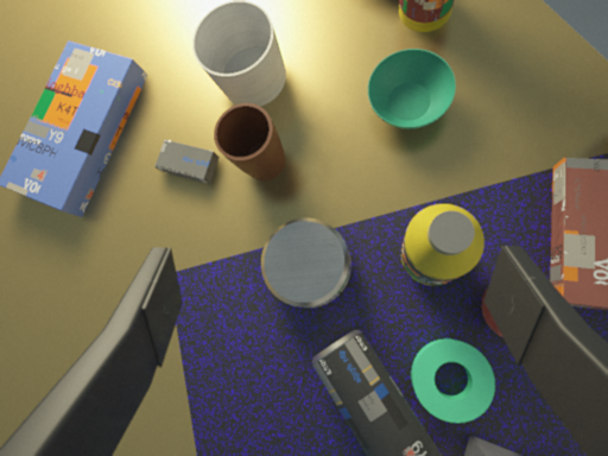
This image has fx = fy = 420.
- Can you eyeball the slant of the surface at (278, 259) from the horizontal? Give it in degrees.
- About 0 deg.
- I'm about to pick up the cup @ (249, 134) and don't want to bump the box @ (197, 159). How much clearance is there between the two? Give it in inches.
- About 1 inch.
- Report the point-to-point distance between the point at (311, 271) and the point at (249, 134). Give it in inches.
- About 6 inches.
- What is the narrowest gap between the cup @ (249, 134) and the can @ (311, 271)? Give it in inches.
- About 2 inches.
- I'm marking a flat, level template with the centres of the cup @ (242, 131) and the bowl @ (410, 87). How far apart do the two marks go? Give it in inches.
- About 6 inches.
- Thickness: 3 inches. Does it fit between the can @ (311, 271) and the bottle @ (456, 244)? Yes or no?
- No.
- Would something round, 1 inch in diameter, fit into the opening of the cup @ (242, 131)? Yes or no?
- Yes.
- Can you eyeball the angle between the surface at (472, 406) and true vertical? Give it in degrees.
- About 90 deg.
